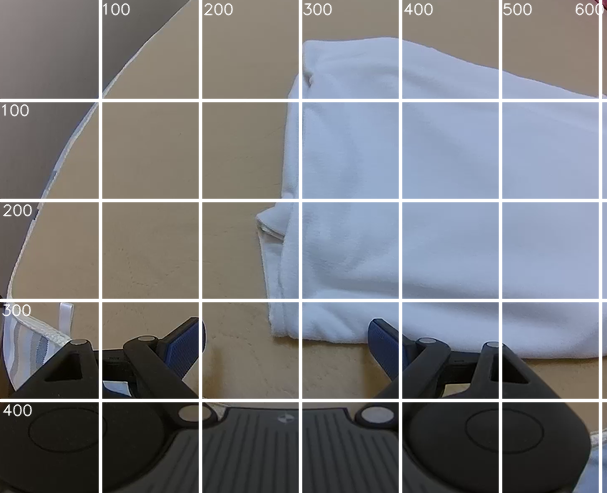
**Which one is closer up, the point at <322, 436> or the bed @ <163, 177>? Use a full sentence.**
Out of the point at <322, 436> and the bed @ <163, 177>, closest to the camera is the point at <322, 436>.

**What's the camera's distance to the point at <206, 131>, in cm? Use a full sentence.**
The photo places the point at <206, 131> at a depth of 27.5 centimetres.

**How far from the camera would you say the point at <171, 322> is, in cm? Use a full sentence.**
The distance from the camera to the point at <171, 322> comes out to 20.3 centimetres.

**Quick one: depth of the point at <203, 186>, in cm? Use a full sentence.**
The depth of the point at <203, 186> is 24.7 centimetres.

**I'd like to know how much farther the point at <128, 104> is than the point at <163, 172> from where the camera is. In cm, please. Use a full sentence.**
From the camera, the point at <128, 104> is more distant than the point at <163, 172> by 7.0 centimetres.

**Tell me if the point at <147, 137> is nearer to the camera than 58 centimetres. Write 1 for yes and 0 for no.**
1

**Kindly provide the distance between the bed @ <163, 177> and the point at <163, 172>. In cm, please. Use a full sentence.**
The direct distance between the bed @ <163, 177> and the point at <163, 172> works out to 0.7 centimetres.

